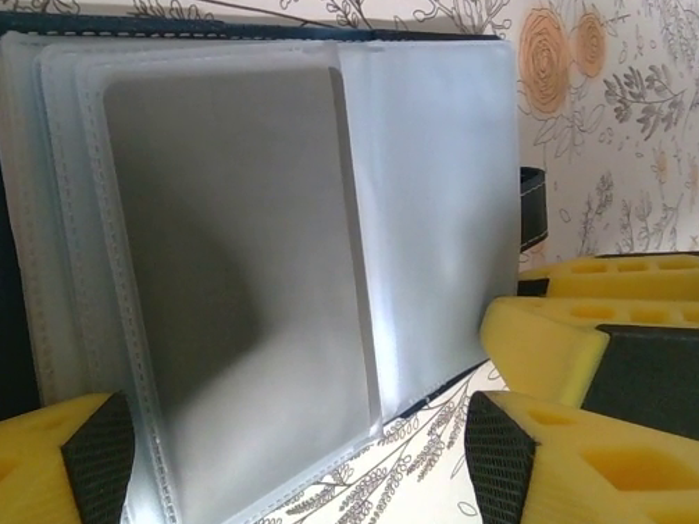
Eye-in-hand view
Ignoring sideways offset, the grey card near <235, 303> is ahead of the fingertips along the approach axis by 1.6 centimeters.
Pointing the TCP at the grey card near <235, 303> means moving it in the image up.
Centering the tool tip on the grey card near <235, 303> calls for a sideways translation of 1.2 centimeters left.
